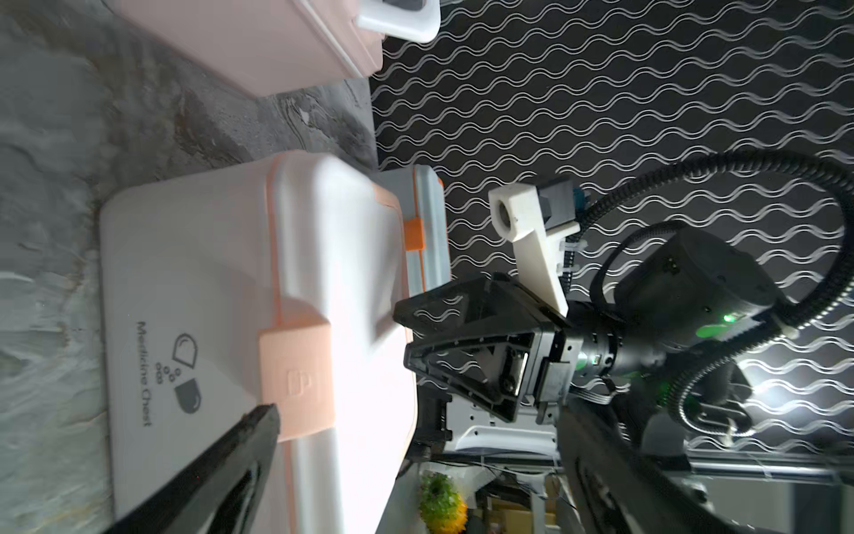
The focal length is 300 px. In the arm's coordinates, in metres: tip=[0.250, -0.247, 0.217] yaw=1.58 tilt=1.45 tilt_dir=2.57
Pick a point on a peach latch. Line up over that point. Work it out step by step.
Peach latch: pixel (295, 383)
Where the gripper would land: left of the picture
Gap right in the picture ≈ 0.022 m
Gap up in the picture ≈ 0.017 m
Picture right, in the arm's axes = (cos(yaw), sin(yaw)) = (cos(1.58), sin(1.58)) = (-0.009, 1.000)
Picture up, in the arm's axes = (-sin(yaw), cos(yaw)) = (-1.000, -0.009)
Move = gap right * picture right + gap up * picture up = 0.022 * (-0.009, 1.000) + 0.017 * (-1.000, -0.009) = (-0.017, 0.022) m
Target = tip + move = (0.250, -0.247) + (-0.017, 0.022) = (0.233, -0.225) m
Length of the move = sqrt((-0.017)^2 + 0.022^2) = 0.028 m
Already lined up (within 0.02 m)? 0.028 >= 0.02, so no
